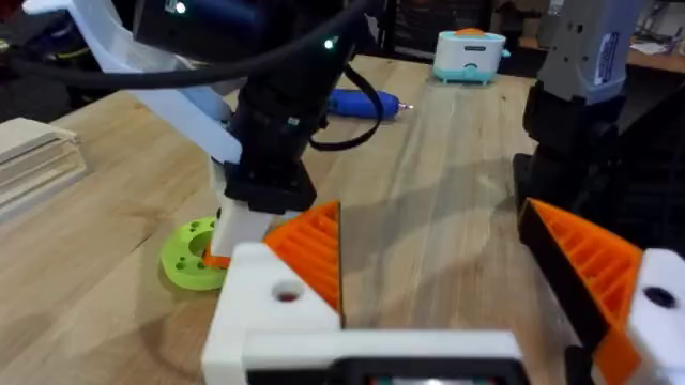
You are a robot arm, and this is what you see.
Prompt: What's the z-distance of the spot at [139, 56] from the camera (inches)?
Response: 9 in

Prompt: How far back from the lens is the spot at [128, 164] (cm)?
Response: 52 cm

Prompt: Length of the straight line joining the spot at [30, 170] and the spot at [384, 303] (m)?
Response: 0.43 m

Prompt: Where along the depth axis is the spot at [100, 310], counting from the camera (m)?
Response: 0.33 m

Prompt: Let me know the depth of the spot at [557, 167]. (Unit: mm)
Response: 433 mm

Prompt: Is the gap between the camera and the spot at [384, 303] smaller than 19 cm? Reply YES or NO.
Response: NO

